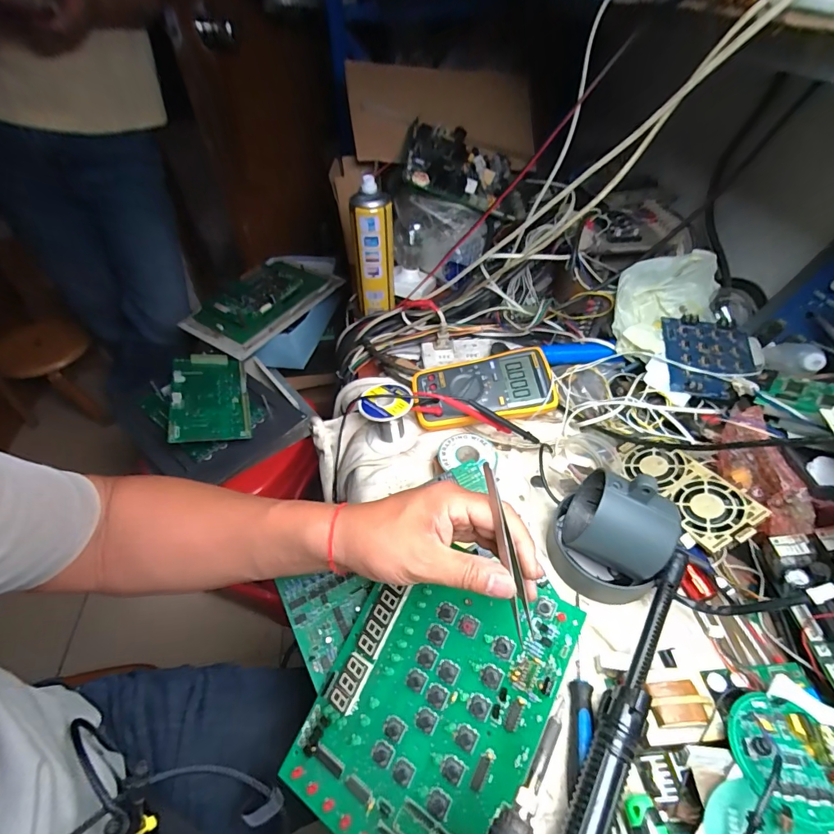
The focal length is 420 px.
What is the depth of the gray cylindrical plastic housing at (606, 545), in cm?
39.5
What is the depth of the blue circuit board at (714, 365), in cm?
52.6
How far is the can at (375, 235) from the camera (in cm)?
68.5
